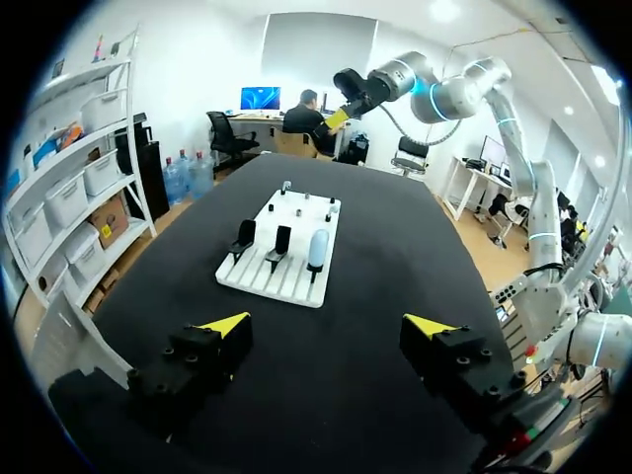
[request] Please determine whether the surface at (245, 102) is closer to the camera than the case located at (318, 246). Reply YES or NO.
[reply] NO
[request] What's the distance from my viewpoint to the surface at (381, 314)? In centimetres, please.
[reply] Somewhere near 26.7 centimetres.
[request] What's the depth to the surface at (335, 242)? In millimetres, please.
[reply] That's 377 millimetres.
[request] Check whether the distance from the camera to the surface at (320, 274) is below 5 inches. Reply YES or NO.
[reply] NO
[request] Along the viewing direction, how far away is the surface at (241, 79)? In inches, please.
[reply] 85.5 inches.
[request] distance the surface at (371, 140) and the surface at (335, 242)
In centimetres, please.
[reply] It comes to 261.9 centimetres.
